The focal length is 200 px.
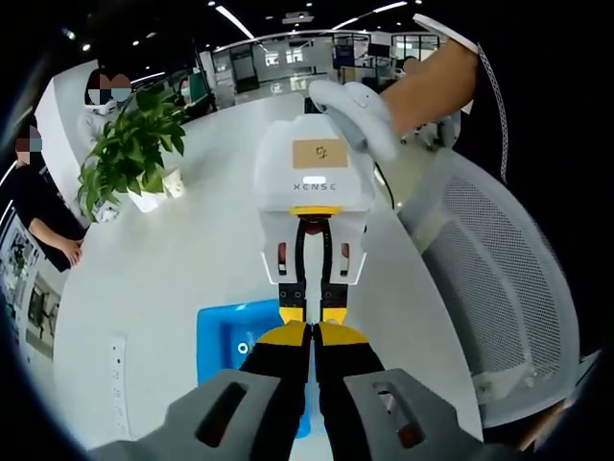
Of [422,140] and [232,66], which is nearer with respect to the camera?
[422,140]

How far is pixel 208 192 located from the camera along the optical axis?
1.577 feet

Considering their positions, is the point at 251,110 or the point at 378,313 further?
the point at 251,110

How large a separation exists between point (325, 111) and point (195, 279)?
0.34 metres

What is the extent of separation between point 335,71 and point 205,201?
216.43 inches

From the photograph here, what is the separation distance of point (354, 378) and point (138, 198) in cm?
66.1

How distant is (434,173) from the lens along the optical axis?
0.29 metres

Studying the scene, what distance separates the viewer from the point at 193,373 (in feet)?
0.66

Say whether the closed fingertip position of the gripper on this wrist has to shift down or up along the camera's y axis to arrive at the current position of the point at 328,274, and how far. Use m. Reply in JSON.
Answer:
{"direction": "up", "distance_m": 0.024}

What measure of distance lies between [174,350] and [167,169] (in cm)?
45.4

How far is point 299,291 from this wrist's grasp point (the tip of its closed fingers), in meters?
0.05

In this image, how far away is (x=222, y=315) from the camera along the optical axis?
0.23 m

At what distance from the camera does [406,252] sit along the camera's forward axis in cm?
31.0

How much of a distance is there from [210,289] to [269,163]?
11.08 inches

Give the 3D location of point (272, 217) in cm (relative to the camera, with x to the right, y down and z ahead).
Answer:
(-3.0, -1.0, 15.5)

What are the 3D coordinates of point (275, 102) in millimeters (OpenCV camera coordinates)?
(-231, -843, 1122)

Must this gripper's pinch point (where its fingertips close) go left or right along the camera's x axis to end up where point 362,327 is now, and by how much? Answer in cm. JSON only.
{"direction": "right", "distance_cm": 6.4}

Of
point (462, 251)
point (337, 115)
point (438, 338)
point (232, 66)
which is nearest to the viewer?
point (337, 115)

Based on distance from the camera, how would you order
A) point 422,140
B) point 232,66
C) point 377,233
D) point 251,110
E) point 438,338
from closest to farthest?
point 438,338, point 377,233, point 251,110, point 422,140, point 232,66

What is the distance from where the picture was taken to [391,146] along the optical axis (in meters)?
0.09

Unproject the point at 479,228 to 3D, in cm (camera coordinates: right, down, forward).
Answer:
(25.3, -0.4, 22.7)

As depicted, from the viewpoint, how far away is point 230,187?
0.48 meters

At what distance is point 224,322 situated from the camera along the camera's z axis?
0.805 ft

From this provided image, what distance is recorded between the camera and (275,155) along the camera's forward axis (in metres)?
0.09

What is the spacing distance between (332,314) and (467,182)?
0.915 feet

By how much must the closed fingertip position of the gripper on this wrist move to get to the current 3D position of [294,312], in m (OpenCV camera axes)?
(-0.018, 0.011, 0.046)

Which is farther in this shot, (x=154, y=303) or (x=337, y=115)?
(x=154, y=303)
